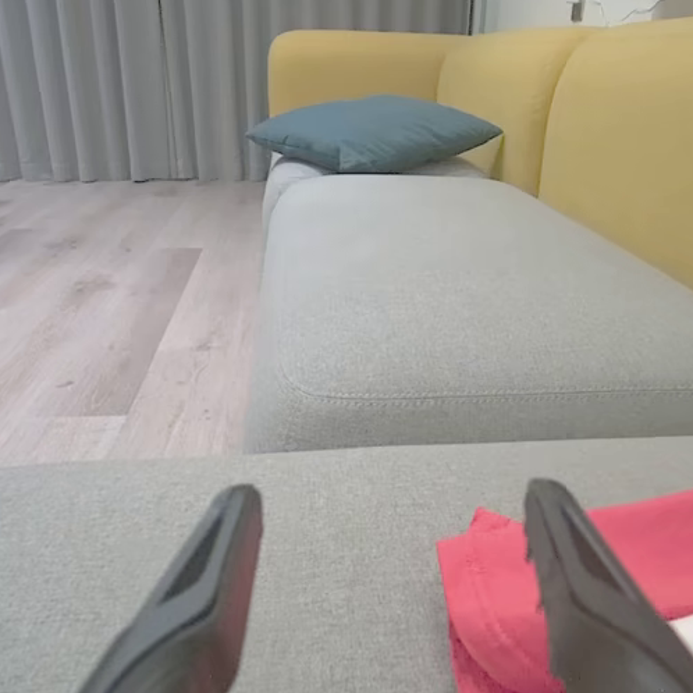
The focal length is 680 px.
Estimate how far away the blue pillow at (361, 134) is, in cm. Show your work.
Actual size ≈ 61.2 cm
Endpoints: (255, 142), (494, 126)
Size in the image = √((494 - 255)² + (142 - 126)²) = 240 px
Distance from the camera = focal length × actual size / size in the image = 680 × 61.2 / 240 = 173.4 cm
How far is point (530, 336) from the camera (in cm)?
66.9
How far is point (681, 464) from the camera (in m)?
0.43
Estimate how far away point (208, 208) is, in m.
2.91
